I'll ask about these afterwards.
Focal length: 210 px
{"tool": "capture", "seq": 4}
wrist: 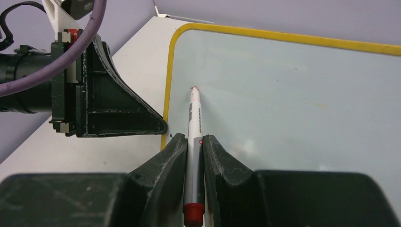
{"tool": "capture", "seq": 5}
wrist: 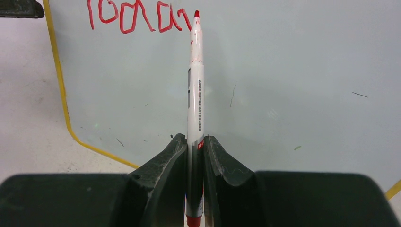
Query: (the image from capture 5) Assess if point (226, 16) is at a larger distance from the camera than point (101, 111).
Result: No
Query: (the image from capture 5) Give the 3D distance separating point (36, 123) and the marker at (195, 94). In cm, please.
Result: Approximately 30.6 centimeters
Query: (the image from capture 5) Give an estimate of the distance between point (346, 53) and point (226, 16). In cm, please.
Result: Approximately 8.5 centimeters
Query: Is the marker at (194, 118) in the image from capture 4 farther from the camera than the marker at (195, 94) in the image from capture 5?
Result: Yes
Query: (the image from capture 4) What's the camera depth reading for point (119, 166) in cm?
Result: Approximately 38.5 centimeters
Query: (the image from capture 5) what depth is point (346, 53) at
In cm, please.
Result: Approximately 13.7 centimeters
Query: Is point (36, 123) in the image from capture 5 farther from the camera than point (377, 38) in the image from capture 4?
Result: No
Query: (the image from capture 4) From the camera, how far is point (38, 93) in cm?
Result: Approximately 18.4 centimeters
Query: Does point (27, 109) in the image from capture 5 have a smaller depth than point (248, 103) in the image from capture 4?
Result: No
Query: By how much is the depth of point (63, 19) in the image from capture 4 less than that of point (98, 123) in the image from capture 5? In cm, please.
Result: 5.5 centimeters
